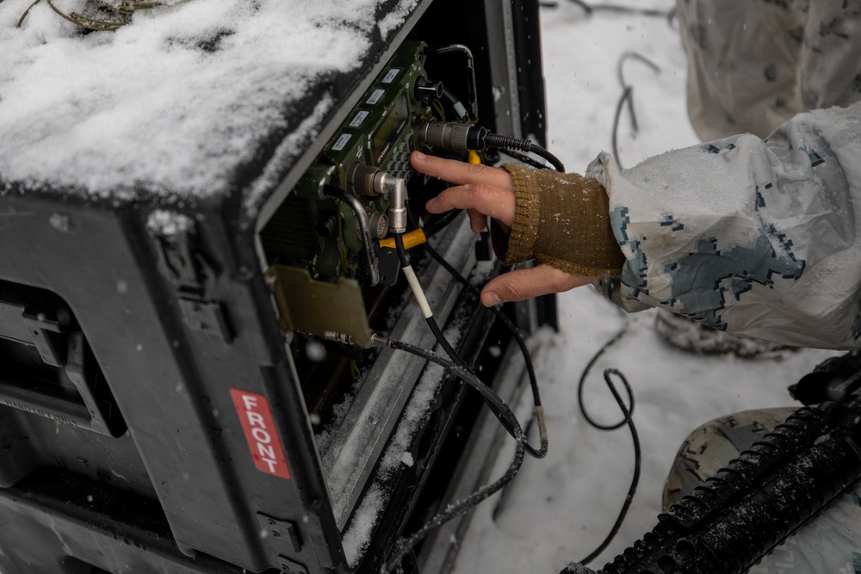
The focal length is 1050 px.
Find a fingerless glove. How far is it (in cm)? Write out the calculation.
Location: (559, 224)
Opposite edges: (504, 167), (624, 260)
Span in pixels = √((624 − 504)² + (260 − 167)²) = 152 px
Actual span ≈ 12.0 cm
Depth = focal length × actual span / span in pixels = 1050 × 12.0 / 152 = 82.9 cm
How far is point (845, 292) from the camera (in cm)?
80.6
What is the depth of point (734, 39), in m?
1.207
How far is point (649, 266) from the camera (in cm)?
81.5
